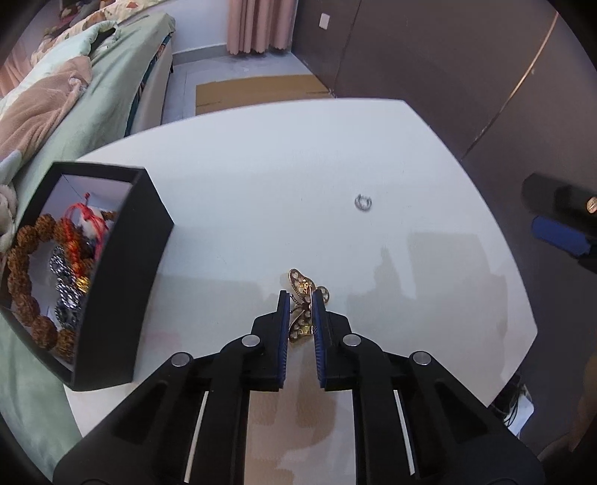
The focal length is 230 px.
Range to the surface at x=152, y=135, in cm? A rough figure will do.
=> Maybe 18 cm.
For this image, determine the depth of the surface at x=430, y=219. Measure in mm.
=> Maybe 184 mm.
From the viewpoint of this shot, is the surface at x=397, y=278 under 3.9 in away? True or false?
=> False
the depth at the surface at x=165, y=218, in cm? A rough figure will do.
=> Approximately 13 cm.
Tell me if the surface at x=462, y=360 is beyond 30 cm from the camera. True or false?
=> False
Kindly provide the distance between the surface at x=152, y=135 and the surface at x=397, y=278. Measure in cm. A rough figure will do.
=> Approximately 26 cm.
